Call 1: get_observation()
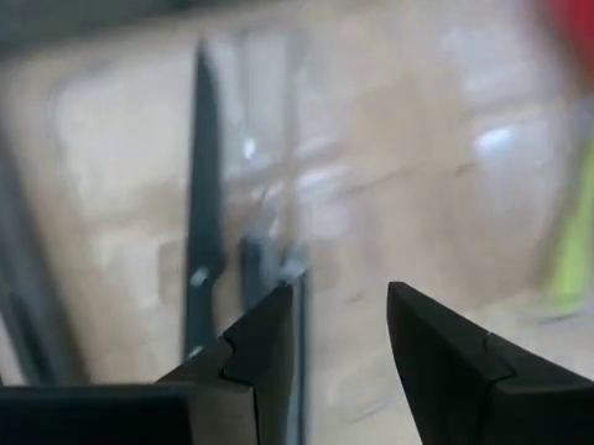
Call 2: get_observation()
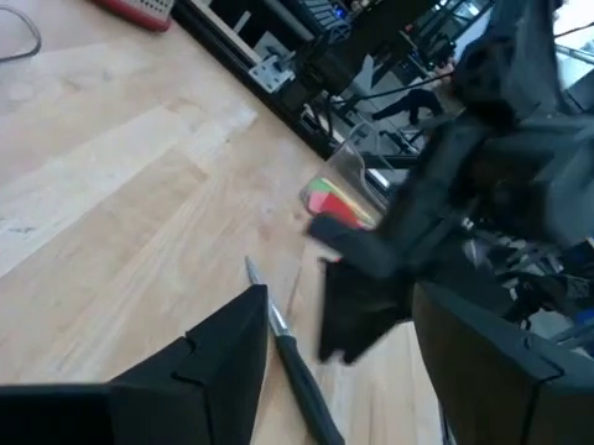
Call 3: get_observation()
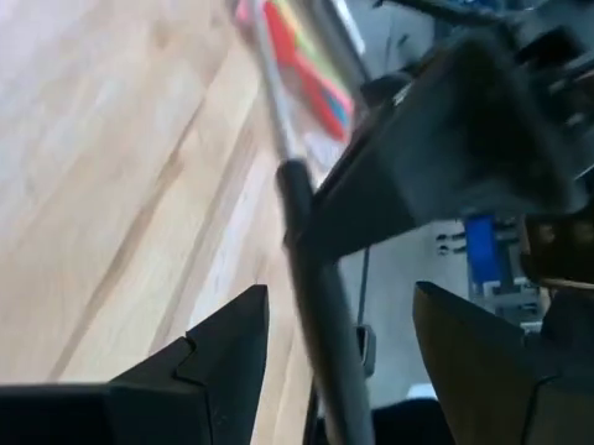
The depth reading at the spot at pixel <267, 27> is 45 cm.
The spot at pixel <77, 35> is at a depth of 24 cm.
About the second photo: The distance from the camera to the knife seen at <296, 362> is 34 cm.
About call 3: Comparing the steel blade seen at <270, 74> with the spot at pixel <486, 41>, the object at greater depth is the steel blade seen at <270, 74>.
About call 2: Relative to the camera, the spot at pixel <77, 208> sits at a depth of 29 cm.
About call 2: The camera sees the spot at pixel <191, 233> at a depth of 36 cm.
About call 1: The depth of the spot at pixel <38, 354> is 19 cm.
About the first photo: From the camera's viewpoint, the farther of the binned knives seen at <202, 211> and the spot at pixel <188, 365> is the binned knives seen at <202, 211>.
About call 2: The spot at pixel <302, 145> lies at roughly 67 cm from the camera.
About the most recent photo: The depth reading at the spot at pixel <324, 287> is 13 cm.
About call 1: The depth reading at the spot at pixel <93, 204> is 20 cm.
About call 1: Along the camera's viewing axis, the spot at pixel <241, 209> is 21 cm out.
